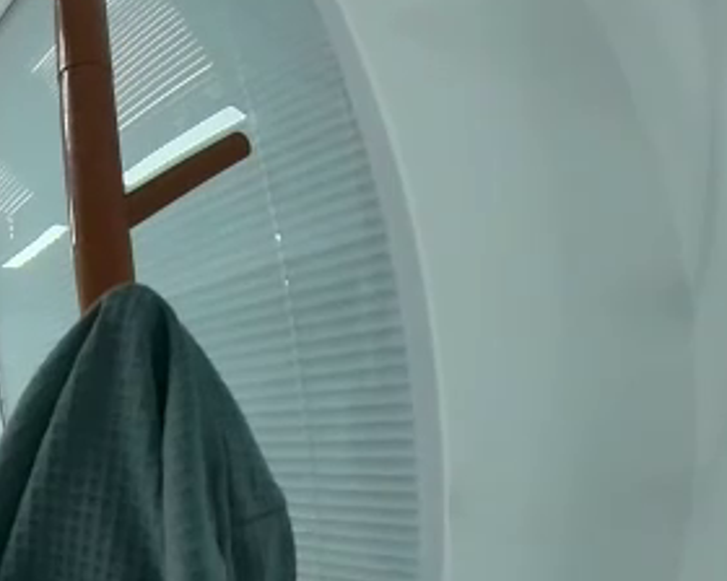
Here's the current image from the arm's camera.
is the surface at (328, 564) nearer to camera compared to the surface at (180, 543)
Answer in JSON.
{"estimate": false}
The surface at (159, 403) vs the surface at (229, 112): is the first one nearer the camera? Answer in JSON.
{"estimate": true}
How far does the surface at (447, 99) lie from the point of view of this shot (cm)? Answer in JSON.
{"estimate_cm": 46.4}
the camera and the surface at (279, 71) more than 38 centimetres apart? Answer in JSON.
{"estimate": true}
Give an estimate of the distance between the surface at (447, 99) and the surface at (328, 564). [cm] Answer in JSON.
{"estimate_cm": 57.7}
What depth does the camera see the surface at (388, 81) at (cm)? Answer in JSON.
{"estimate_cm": 48.5}
